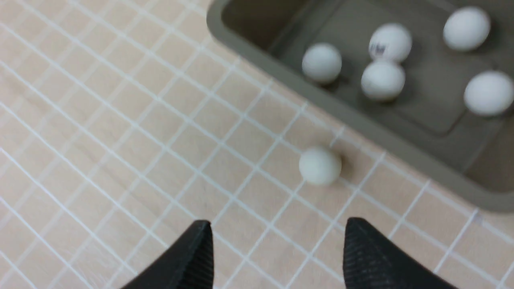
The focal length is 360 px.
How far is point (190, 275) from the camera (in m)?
0.09
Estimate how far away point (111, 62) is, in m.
0.44
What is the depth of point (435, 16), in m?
0.39
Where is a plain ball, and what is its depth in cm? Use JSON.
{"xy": [320, 161], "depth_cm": 33.0}
